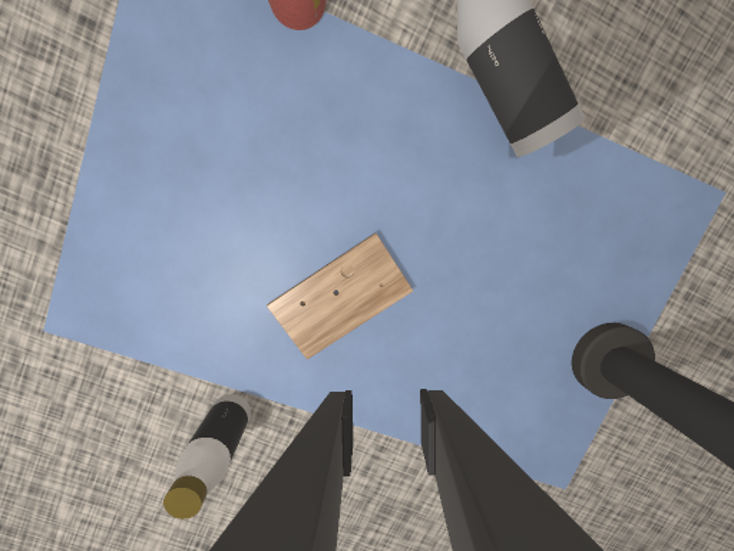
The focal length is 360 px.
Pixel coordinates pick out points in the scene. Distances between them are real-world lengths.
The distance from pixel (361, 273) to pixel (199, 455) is 22.7 cm.
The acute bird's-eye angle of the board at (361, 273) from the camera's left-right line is 33 degrees.
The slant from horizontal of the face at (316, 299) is 0 degrees.
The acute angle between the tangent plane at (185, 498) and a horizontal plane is 0 degrees.
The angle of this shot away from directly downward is 12 degrees.
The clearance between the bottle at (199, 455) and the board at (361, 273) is 9.1 cm.
